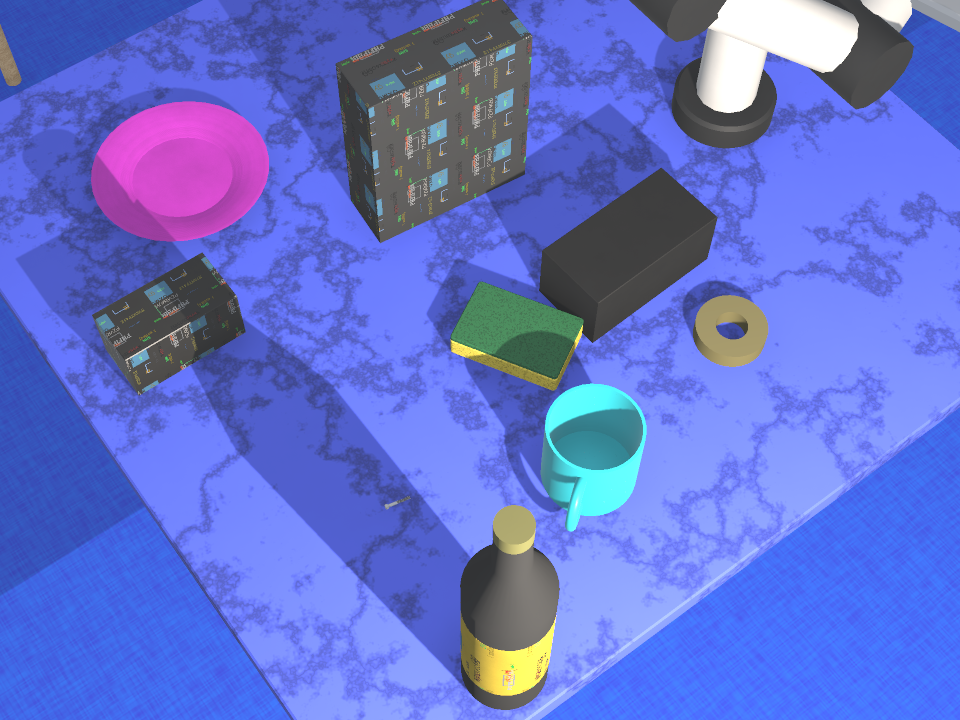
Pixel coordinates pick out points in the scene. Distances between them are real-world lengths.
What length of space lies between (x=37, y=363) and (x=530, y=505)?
48.86 inches

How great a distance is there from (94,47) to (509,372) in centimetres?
157.1

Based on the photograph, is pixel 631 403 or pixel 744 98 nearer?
pixel 631 403

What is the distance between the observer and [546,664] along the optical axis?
3.931ft

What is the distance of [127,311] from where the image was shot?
4.477 feet

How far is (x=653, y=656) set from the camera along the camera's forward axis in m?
2.073

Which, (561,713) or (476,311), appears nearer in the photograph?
(476,311)

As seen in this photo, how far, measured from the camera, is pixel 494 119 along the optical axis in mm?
1427

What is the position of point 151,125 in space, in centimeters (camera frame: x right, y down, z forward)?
(-35.3, -25.2, 155.1)

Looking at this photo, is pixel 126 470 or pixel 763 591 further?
pixel 763 591

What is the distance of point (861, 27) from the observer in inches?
56.14

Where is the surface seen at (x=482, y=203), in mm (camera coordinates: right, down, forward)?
(3, -165, 1516)

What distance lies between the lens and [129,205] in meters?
1.499

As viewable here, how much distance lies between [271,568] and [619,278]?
42.5cm

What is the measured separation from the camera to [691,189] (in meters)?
1.528

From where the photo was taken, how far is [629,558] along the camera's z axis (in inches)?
51.66

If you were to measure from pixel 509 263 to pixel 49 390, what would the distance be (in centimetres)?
109.0

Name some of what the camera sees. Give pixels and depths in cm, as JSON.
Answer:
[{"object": "sponge", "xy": [516, 335], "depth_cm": 139.9}, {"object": "plate", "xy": [180, 171], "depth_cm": 152.9}]
